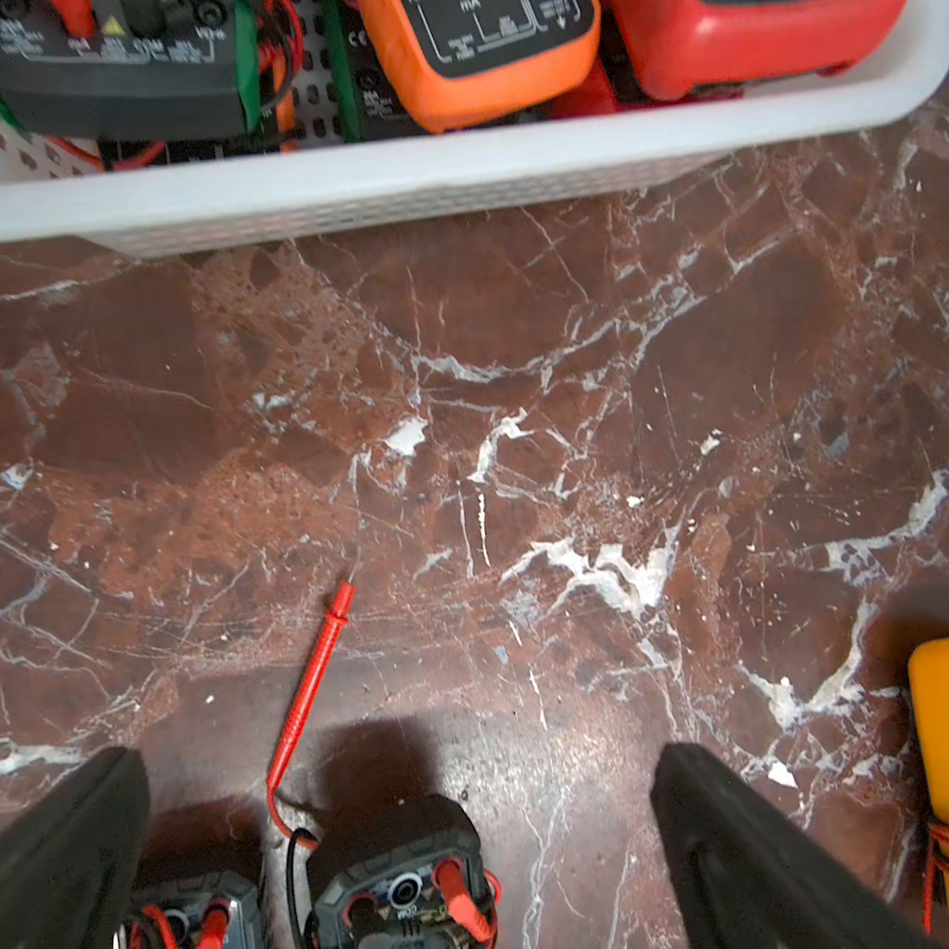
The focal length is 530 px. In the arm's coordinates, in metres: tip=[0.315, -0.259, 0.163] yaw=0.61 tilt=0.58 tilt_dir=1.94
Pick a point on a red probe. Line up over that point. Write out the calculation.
Red probe: at (336, 618)
Spot straight below the gripper: (349, 624)
Error right in the picture ≈ -0.006 m
Error up in the picture ≈ 0.003 m
Picture right, in the arm's axes = (cos(yaw), sin(yaw)) = (cos(0.61), sin(0.61)) = (0.820, 0.573)
Picture up, in the arm's axes = (-sin(yaw), cos(yaw)) = (-0.573, 0.820)
Move = error right * picture right + error up * picture up = -0.006 * (0.820, 0.573) + 0.003 * (-0.573, 0.820) = (-0.007, -0.001) m
Goal = tip + move = (0.315, -0.259) + (-0.007, -0.001) = (0.308, -0.260) m
Distance to move = sqrt((-0.007)^2 + (-0.001)^2) = 0.007 m
Lined up before moving (within 0.02 m)? 0.007 < 0.02, so yes
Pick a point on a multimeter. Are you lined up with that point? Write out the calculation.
Multimeter: at (478, 61)
Spot straight below the gripper: (349, 624)
Error right in the picture ≈ 0.037 m
Error up in the picture ≈ 0.188 m
Picture right, in the arm's axes = (cos(yaw), sin(yaw)) = (cos(0.61), sin(0.61)) = (0.820, 0.573)
Picture up, in the arm's axes = (-sin(yaw), cos(yaw)) = (-0.573, 0.820)
Move = error right * picture right + error up * picture up = 0.037 * (0.820, 0.573) + 0.188 * (-0.573, 0.820) = (-0.077, 0.175) m
Goal = tip + move = (0.315, -0.259) + (-0.077, 0.175) = (0.238, -0.084) m
Distance to move = sqrt((-0.077)^2 + 0.175^2) = 0.191 m
Lined up (within 0.02 m)? 0.191 >= 0.02, so no
